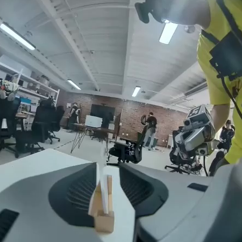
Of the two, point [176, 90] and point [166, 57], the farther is point [176, 90].
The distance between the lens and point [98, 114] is 4.1 m.
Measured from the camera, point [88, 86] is 4.5 m away.
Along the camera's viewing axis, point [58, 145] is 1.8 m out.
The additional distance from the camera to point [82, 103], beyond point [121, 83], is 0.9 m.
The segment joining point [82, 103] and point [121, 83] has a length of 2.8 m.
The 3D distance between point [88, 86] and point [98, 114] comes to 2.0 m.
